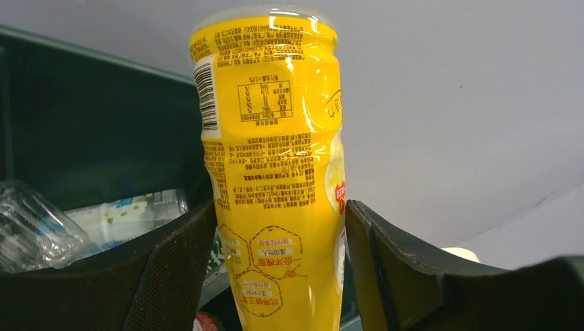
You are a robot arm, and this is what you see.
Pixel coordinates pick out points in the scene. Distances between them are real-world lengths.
The vector from point [463, 27] to point [244, 172] has a length of 17 inches.
The photo places point [263, 289] at a depth of 5 inches.
Of point [35, 172] and point [244, 172], the one with the larger depth is point [35, 172].
Measured in 3D, the distance from point [296, 77] to point [416, 74] is 16 inches.
